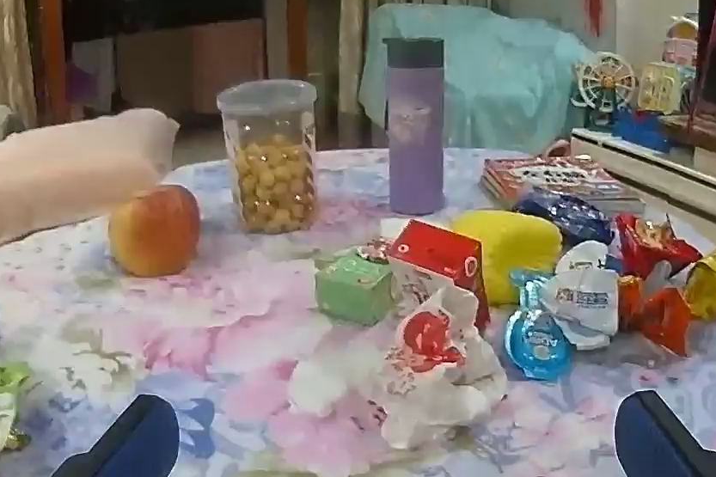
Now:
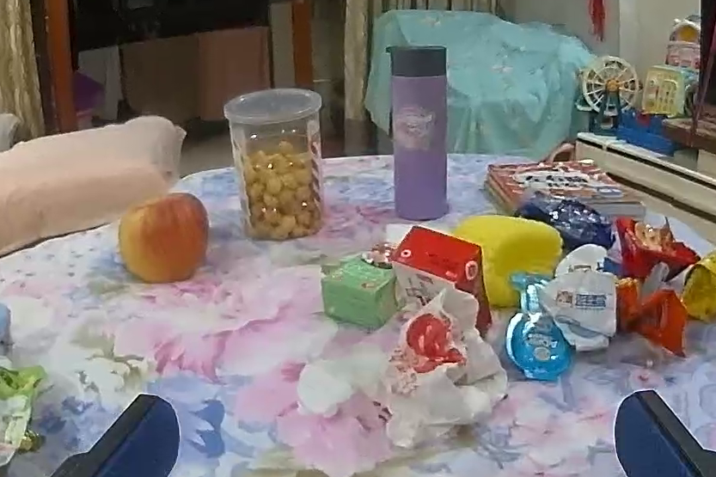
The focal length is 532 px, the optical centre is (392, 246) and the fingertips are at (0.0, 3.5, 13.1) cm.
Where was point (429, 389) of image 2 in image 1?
[427, 389]
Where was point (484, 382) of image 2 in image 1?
[483, 381]
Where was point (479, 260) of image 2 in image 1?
[478, 256]
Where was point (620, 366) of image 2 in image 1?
[621, 366]
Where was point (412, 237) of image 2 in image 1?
[409, 232]
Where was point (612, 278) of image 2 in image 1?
[614, 275]
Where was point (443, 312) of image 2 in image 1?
[441, 309]
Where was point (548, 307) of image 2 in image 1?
[548, 304]
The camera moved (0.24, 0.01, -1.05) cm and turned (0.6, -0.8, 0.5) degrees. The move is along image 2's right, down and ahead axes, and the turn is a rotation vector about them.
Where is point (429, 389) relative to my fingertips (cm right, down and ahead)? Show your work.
Same point in image 1: (427, 389)
Lens distortion: small
With the camera's turn undone = (427, 389) rotated by (-0.6, 0.8, -0.5) degrees = (436, 395)
Shift in x = 436 - 429 = 7 px, too small to triangulate
Depth ≈ 27.0 cm
Right of the camera = (x - centre x) · depth / focal length = (429 - 392) · 27.0 / 532 = 1.9 cm
Down from the camera = (y - centre y) · depth / focal length = (389 - 246) · 27.0 / 532 = 7.3 cm
From the fingertips = (right, down, depth) - fingertips = (1.9, 7.3, 27.0) - (0.0, 3.5, 13.1) = (1.9, 3.8, 13.9) cm
Between the fingers? no
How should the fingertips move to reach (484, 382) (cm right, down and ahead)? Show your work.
Same point in image 1: (483, 381)
Lens distortion: small
With the camera's turn undone = (483, 381) rotated by (-0.6, 0.8, -0.5) degrees = (492, 386)
Shift in x = 492 - 484 = 8 px, too small to triangulate
Depth ≈ 30.8 cm
Right of the camera ≈ 5.5 cm
Down from the camera ≈ 8.1 cm
From the fingertips = (right, down, depth) - fingertips = (5.5, 8.1, 30.8) - (0.0, 3.5, 13.1) = (5.5, 4.6, 17.7) cm
Between the fingers? no
